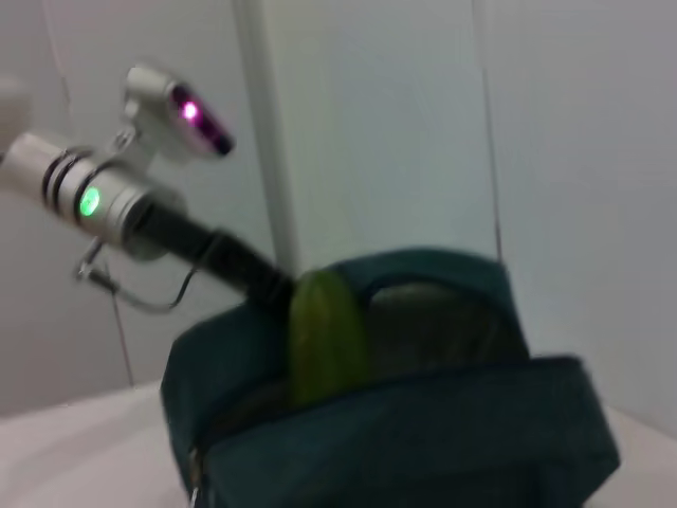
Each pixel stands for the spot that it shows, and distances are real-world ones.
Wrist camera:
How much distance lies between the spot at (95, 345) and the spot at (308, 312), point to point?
132.4 cm
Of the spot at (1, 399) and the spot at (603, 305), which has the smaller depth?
The spot at (603, 305)
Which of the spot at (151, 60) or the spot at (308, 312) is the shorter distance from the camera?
The spot at (308, 312)
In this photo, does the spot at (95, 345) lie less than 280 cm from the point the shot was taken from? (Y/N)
Y
